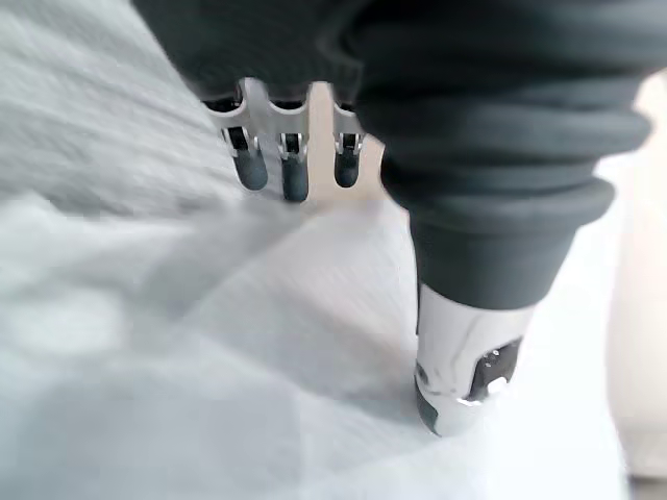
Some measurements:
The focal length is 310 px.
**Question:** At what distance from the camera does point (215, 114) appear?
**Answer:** About 5.4 inches from the camera.

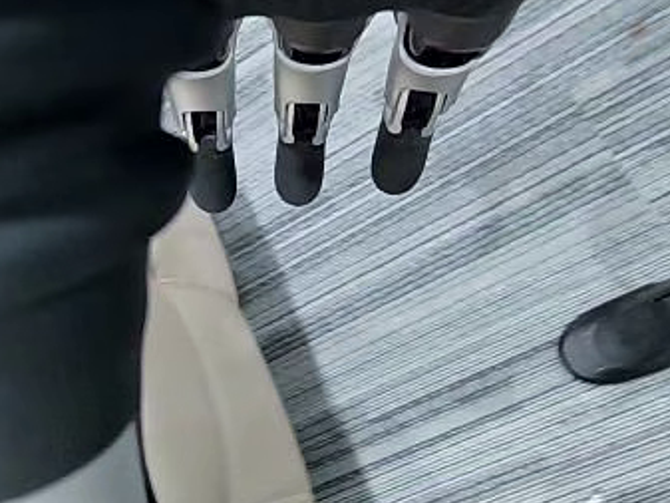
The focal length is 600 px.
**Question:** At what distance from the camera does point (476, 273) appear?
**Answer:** About 23.5 inches from the camera.

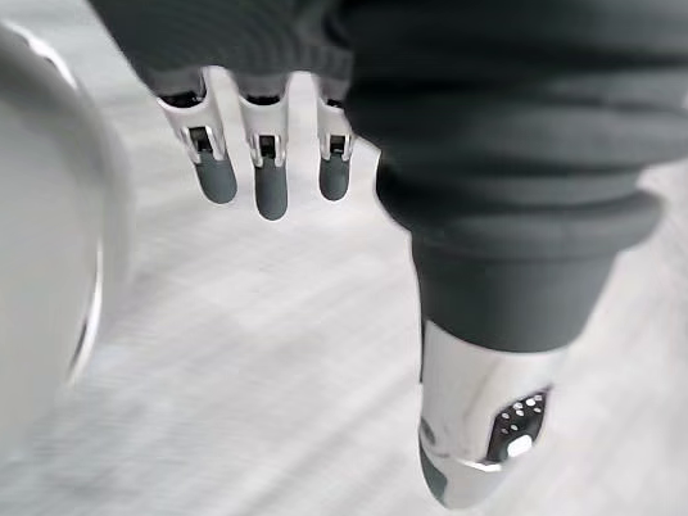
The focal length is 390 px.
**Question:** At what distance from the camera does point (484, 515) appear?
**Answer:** About 35.0 inches from the camera.

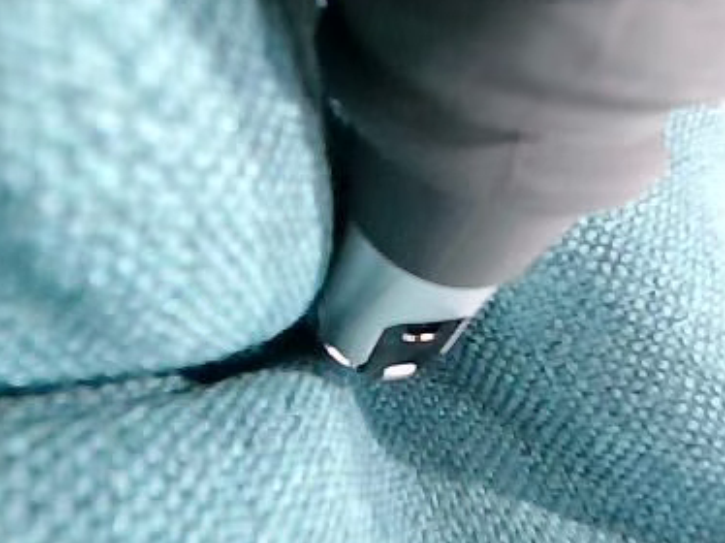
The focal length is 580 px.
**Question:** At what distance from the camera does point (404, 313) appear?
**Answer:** About 3.4 inches from the camera.

